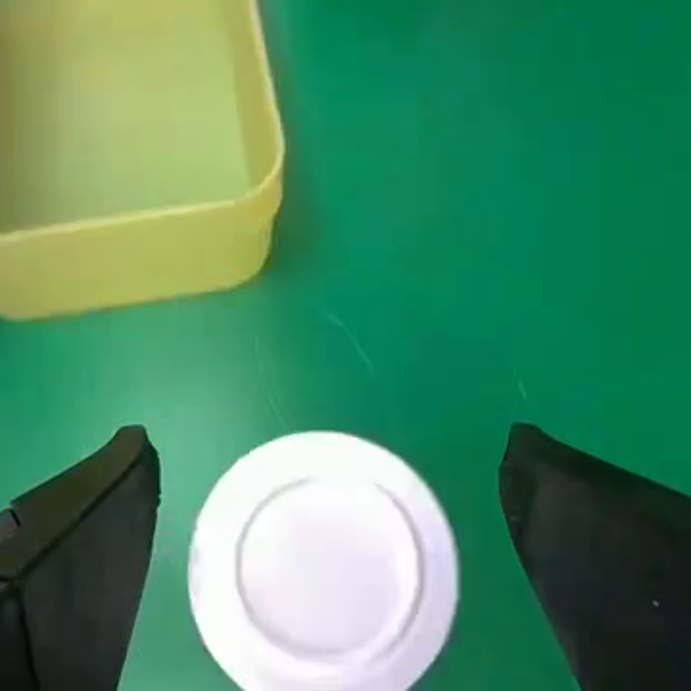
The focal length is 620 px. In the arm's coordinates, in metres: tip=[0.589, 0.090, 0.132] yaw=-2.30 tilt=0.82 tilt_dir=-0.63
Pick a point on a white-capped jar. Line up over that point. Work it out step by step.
White-capped jar: pixel (321, 563)
Going straight down, the gripper lands at: (328, 460)
Error right in the picture: about -0.002 m
Error up in the picture: about -0.019 m
Picture right, in the arm's axes = (cos(yaw), sin(yaw)) = (cos(-2.30), sin(-2.30)) = (-0.666, -0.746)
Picture up, in the arm's axes = (-sin(yaw), cos(yaw)) = (0.746, -0.666)
Move = error right * picture right + error up * picture up = -0.002 * (-0.666, -0.746) + (-0.019) * (0.746, -0.666) = (-0.013, 0.014) m
Target = tip + move = (0.589, 0.090) + (-0.013, 0.014) = (0.576, 0.104) m
Length of the move = sqrt((-0.013)^2 + 0.014^2) = 0.019 m
Lined up before moving (within 0.02 m)? 0.019 < 0.02, so yes
